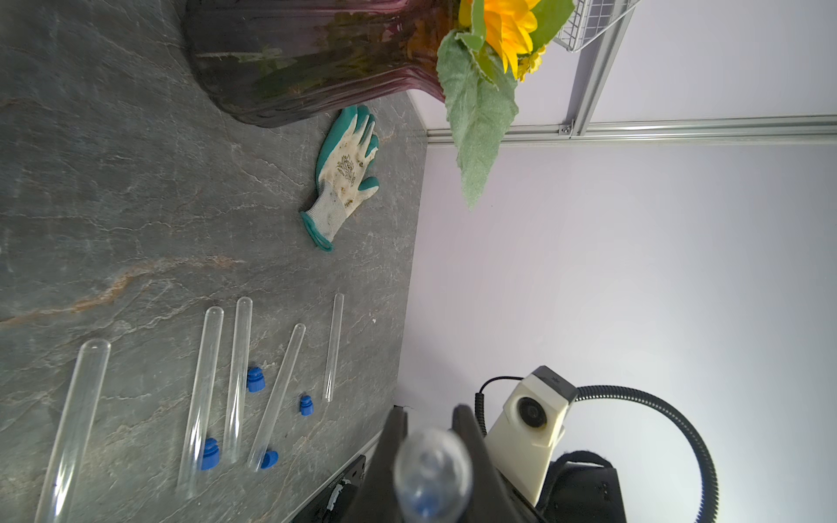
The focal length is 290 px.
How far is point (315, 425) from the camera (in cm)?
42.5
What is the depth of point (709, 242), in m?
0.653
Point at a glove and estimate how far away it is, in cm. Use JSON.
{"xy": [350, 147], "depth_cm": 42.2}
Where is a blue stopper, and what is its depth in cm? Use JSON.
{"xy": [254, 375], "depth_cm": 30.2}
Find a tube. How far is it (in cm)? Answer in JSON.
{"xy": [277, 396], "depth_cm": 34.7}
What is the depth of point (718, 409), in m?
0.614
